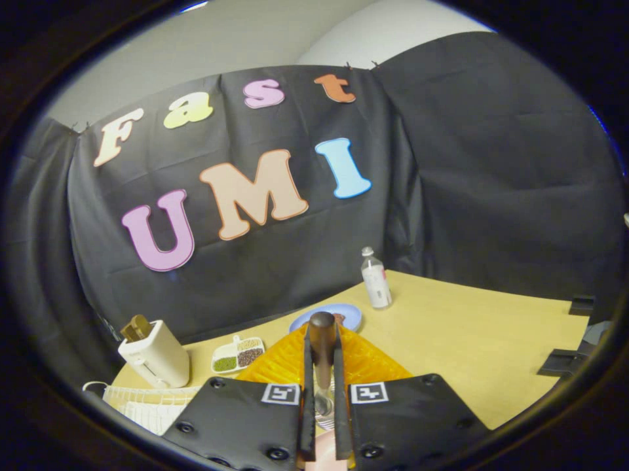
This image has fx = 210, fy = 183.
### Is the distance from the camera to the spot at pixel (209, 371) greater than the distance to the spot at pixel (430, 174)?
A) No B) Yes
A) No

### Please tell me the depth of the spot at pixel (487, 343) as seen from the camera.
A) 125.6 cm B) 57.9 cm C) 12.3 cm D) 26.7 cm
D) 26.7 cm

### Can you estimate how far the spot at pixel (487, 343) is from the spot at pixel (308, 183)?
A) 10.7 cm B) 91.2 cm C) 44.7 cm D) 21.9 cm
B) 91.2 cm

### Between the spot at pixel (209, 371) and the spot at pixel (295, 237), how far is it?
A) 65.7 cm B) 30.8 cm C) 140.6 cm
A) 65.7 cm

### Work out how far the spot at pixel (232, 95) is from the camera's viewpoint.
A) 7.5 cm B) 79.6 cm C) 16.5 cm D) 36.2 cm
B) 79.6 cm

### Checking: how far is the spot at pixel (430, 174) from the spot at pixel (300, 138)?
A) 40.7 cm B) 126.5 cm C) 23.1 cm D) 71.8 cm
D) 71.8 cm

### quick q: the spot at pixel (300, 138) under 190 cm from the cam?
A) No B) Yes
B) Yes

